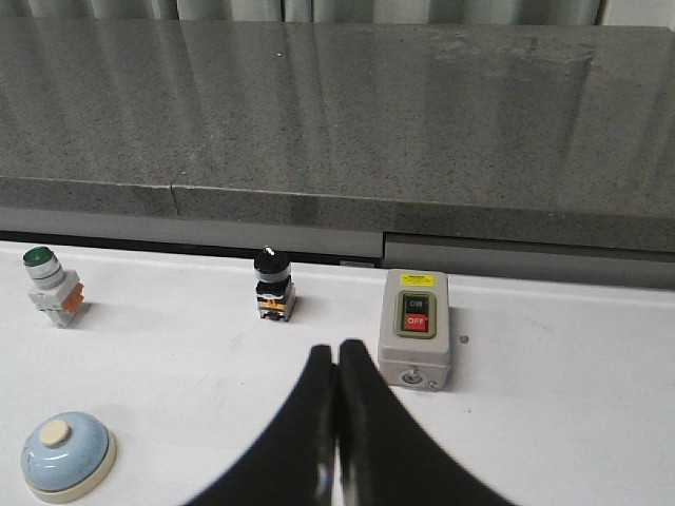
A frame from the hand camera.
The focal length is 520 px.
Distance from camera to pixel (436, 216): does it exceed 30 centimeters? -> yep
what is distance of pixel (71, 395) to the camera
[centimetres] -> 45.2 centimeters
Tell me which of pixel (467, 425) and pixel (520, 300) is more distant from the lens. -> pixel (520, 300)
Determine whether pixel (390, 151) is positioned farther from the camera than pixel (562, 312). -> yep
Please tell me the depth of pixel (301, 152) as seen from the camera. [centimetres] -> 59.3 centimeters
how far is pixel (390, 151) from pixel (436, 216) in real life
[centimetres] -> 11.7 centimeters
